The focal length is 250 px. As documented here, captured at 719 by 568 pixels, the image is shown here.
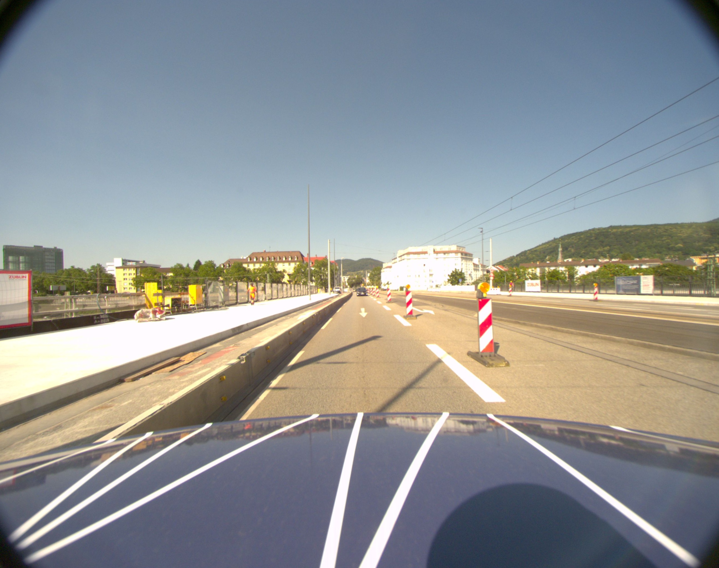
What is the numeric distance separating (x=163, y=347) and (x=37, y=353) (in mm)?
2596

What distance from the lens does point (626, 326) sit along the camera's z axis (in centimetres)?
786

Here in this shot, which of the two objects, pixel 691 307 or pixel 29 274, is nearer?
pixel 29 274

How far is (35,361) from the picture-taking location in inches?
212

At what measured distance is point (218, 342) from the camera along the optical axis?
25.6 ft

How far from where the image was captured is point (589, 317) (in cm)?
964

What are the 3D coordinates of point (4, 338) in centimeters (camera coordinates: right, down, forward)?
(-1057, 154, 749)

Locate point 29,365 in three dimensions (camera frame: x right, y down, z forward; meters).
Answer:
(-6.75, 1.59, 5.14)

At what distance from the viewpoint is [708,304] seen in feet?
53.8

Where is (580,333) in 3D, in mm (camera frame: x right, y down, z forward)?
(5938, 1256, 6834)

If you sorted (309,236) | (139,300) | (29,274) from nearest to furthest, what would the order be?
(29,274), (139,300), (309,236)

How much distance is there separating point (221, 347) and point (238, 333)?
1.43 metres

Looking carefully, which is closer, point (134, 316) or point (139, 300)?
point (134, 316)

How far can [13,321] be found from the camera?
7.66m

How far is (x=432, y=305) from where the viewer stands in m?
17.2

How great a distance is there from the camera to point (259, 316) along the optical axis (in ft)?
42.7

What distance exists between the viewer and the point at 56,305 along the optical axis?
345 inches

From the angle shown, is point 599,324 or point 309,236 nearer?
point 599,324

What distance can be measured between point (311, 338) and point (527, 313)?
9506 mm

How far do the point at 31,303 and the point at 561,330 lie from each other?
16.3 m

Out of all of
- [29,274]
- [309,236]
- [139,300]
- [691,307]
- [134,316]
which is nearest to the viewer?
[29,274]

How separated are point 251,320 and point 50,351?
597 centimetres

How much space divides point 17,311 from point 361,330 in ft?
35.1
